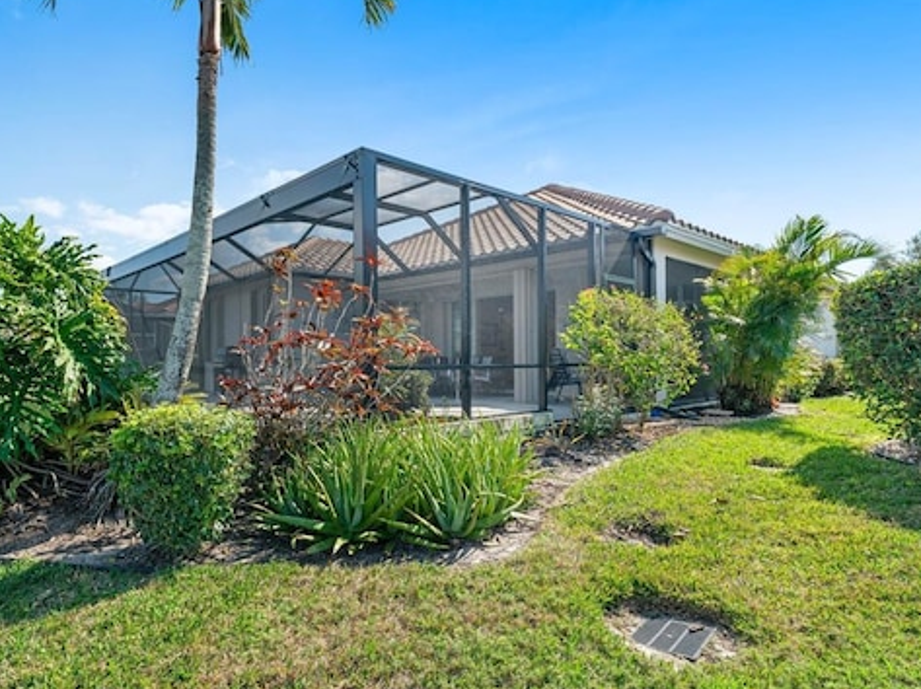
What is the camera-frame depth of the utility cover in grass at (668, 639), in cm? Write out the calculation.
Edges: (637, 627), (706, 645)
Physical span across the line of sight ≈ 34.7 cm
Span in the image = √((706 - 637)² + (645 - 627)²) = 71 px
Focal length ≈ 540 px
Depth = focal length · physical span / span in the image = 540 · 34.7 / 71 = 263.9 cm
